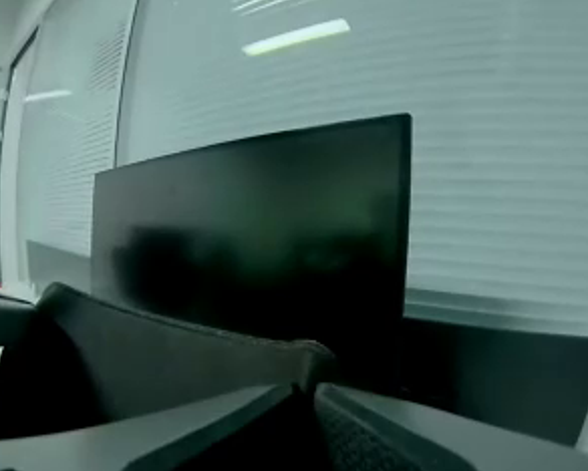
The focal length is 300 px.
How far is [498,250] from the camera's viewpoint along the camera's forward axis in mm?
347

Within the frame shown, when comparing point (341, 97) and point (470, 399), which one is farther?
point (341, 97)

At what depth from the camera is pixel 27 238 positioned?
127.5 cm

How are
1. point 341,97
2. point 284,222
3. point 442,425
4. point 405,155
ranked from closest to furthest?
point 442,425 → point 405,155 → point 284,222 → point 341,97

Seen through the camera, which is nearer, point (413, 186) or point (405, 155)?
point (405, 155)

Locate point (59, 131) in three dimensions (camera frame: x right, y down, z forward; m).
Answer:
(-0.965, -0.429, 1.048)

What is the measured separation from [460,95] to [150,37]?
80.0cm

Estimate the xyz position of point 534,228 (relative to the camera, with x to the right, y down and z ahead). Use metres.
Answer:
(0.306, -0.011, 0.322)

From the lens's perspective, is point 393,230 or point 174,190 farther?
point 174,190

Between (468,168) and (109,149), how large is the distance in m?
0.881

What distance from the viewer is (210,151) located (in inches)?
13.62

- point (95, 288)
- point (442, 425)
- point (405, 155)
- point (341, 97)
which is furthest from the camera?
point (95, 288)

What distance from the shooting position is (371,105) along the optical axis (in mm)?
425

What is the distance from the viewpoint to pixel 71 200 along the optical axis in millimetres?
950

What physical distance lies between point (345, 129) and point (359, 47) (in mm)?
280

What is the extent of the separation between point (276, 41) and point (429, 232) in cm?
43.1

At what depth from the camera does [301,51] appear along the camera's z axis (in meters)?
0.480

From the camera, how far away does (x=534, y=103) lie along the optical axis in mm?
312

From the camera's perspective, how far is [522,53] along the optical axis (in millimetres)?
312

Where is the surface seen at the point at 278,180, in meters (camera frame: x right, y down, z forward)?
(-0.015, -0.053, 0.286)

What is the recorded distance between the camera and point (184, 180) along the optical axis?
37.1 cm

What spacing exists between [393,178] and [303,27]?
1.361 feet

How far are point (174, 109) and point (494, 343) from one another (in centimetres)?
74.5
